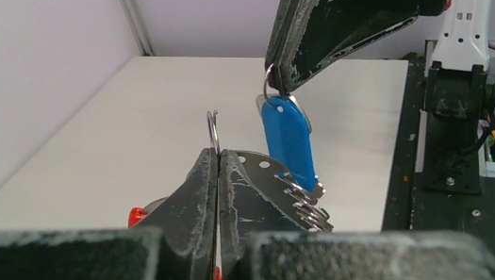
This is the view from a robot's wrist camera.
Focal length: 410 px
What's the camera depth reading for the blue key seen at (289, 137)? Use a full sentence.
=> Measured from the camera, the blue key seen at (289, 137) is 157mm away.
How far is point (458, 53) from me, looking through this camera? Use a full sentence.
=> In camera coordinates, point (458, 53) has a depth of 519mm.
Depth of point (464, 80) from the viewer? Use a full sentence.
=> The estimated depth of point (464, 80) from the camera is 527mm.
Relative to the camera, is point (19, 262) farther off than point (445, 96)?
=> No
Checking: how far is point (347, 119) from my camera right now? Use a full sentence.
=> The z-distance from the camera to point (347, 119) is 734mm.
